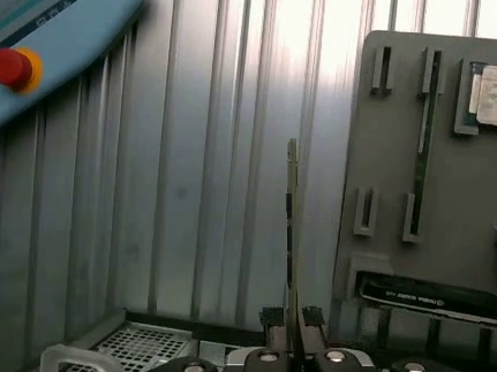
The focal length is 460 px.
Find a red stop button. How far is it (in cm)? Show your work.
Location: (9, 66)
Edge pixels: (3, 84), (19, 51)
Apparent size = sqrt((19 - 3)**2 + (84 - 51)**2) = 37 px
True size ~ 2.9 cm
Depth = focal length * true size / apparent size = 460 * 2.9 / 37 = 36.1 cm
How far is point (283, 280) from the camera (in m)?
0.378
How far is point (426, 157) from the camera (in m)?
0.332
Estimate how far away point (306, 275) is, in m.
0.375
